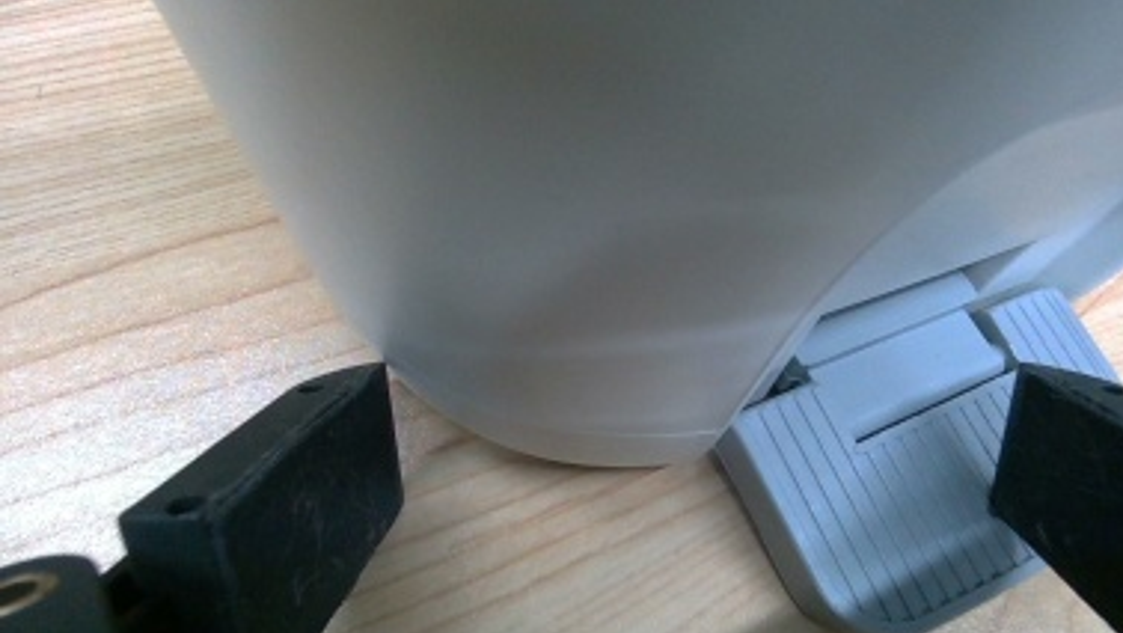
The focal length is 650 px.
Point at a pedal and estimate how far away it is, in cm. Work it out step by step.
Position in the image: (895, 503)
Edge pixels: (761, 539), (1099, 352)
Size in the image = √((1099 − 761)² + (539 − 352)²) = 386 px
Actual size ≈ 6.2 cm
Distance = focal length × actual size ÷ size in the image = 650 × 6.2 ÷ 386 = 10.4 cm
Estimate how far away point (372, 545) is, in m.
0.078
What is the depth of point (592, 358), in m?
0.069
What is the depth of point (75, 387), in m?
0.099
